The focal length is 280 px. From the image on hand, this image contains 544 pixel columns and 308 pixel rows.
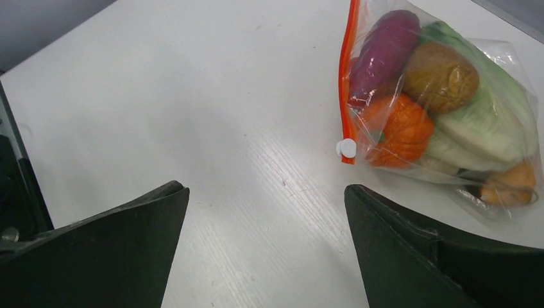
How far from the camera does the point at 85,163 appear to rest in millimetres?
426

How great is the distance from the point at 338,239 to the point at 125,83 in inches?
16.49

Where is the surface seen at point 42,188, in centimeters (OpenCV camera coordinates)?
(-35.3, 5.6, 42.3)

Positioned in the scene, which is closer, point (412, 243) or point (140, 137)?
point (412, 243)

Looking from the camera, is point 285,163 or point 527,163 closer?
point 527,163

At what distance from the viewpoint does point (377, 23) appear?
0.271 meters

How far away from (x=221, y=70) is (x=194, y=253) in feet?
0.906

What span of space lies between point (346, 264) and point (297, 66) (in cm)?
28.6

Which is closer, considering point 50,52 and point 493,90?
point 493,90

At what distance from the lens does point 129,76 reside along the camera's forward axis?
1.551 ft

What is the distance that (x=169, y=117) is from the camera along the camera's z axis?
0.430 meters

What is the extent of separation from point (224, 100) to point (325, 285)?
0.289 meters

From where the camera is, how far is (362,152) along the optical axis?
0.234m

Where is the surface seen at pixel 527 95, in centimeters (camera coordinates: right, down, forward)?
(25.3, -5.6, 26.9)

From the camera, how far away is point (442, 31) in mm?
255

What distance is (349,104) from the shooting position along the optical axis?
253 millimetres

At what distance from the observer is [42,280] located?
5.5 centimetres

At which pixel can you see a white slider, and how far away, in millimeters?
(346,147), 223 millimeters
